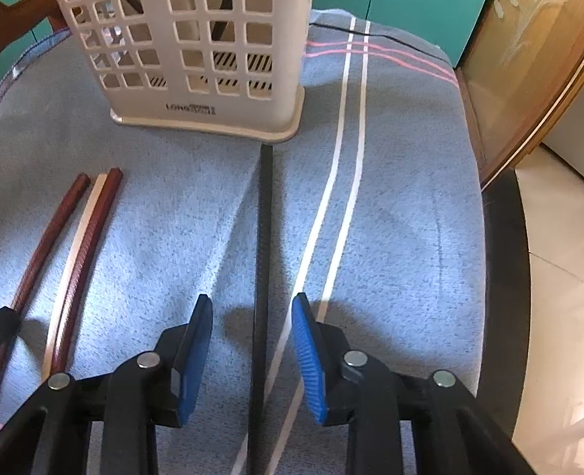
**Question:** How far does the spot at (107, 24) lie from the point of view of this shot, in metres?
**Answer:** 0.096

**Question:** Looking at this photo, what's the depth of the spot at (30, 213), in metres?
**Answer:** 0.125

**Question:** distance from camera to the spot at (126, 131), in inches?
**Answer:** 6.1

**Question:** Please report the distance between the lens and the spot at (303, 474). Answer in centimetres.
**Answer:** 8.9

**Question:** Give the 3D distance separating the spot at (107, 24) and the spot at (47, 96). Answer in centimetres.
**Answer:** 12.3

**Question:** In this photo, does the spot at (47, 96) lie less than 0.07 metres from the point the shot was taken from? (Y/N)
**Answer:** N

